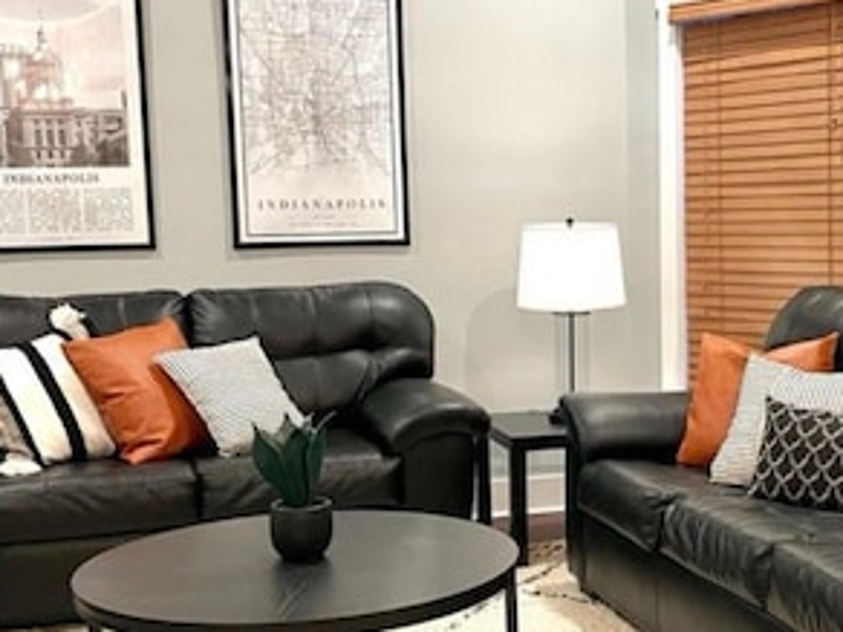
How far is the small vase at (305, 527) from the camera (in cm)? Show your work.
Edge pixels: (268, 528), (334, 528)
True size ≈ 13.7 cm
Size in pixels = 334 - 268 = 66 px
Focal length ≈ 1450 px
Distance from the camera = focal length * true size / size in pixels = 1450 * 13.7 / 66 = 301.0 cm
